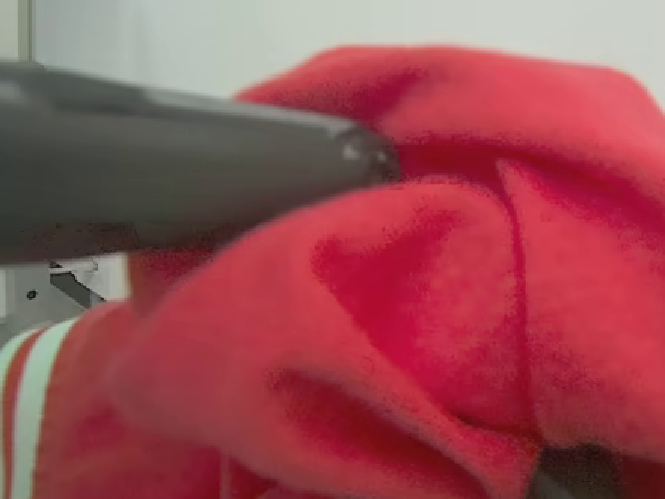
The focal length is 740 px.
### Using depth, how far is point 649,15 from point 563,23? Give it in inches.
2.9

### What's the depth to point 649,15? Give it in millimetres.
529

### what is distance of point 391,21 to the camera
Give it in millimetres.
700

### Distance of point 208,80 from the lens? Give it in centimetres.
89.5

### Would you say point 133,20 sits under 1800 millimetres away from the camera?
yep

